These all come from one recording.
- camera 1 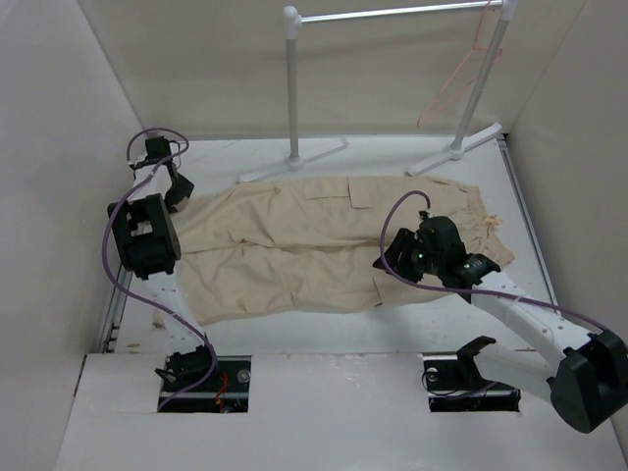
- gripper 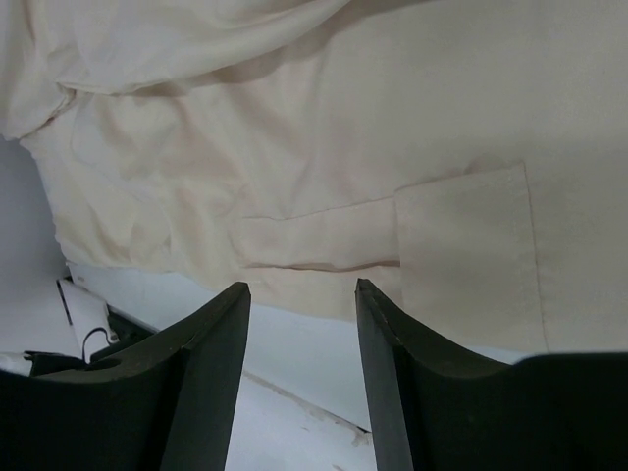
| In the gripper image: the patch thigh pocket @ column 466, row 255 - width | 7 cm. |
